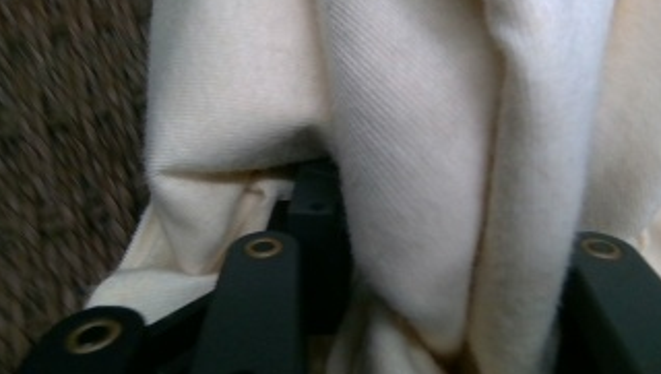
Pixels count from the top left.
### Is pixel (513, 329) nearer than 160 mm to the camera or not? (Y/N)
Y.

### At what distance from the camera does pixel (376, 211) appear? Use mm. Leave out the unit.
71

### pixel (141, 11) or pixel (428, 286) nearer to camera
pixel (428, 286)

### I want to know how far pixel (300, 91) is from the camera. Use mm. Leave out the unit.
79

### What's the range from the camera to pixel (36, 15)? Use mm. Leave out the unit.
124

